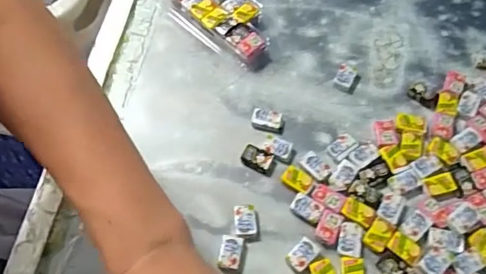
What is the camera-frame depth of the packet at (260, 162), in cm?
41.3
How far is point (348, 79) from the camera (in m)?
0.452
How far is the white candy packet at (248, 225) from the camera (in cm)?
38.6
